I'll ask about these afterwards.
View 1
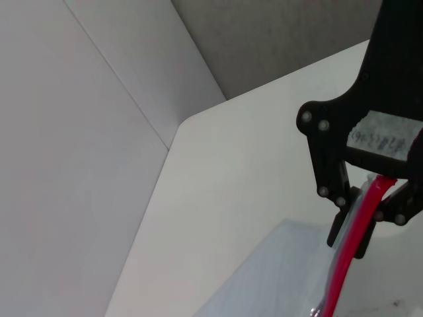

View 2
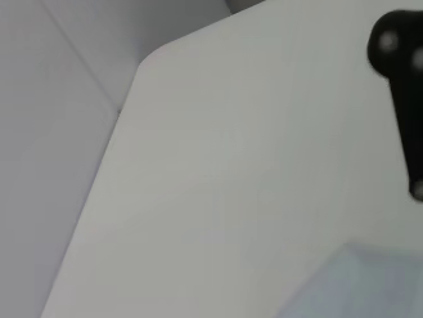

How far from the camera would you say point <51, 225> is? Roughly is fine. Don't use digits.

twenty-three inches

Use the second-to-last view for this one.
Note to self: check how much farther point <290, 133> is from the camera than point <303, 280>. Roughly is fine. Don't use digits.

seven inches

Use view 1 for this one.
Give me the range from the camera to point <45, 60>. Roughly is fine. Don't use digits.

twenty inches

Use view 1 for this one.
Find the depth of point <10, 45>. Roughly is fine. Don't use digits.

eighteen inches

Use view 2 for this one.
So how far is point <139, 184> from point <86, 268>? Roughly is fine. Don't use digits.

three inches

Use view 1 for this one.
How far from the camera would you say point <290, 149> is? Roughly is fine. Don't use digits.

twenty-one inches

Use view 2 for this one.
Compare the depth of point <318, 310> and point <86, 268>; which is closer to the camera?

point <318, 310>

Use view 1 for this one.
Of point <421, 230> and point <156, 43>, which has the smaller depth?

point <421, 230>

